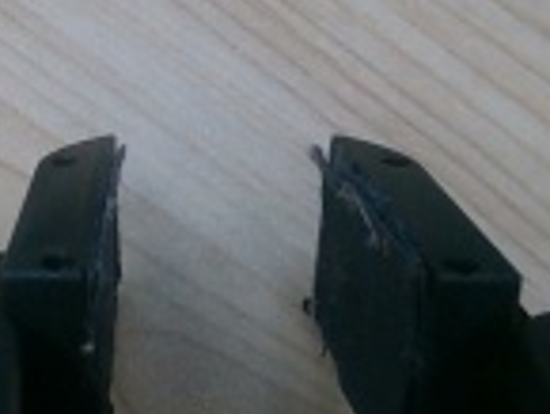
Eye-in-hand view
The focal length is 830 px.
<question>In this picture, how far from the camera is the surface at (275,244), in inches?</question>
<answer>It's 4.6 in away.</answer>
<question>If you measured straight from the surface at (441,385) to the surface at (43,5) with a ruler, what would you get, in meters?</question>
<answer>Around 0.094 m.</answer>
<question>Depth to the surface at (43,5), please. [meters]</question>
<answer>Somewhere near 0.134 m.</answer>
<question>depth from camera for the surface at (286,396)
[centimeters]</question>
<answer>10.7 cm or so.</answer>
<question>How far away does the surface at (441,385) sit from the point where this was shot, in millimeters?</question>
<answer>Depth: 73 mm.</answer>
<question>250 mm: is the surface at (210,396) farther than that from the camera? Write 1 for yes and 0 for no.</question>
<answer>0</answer>
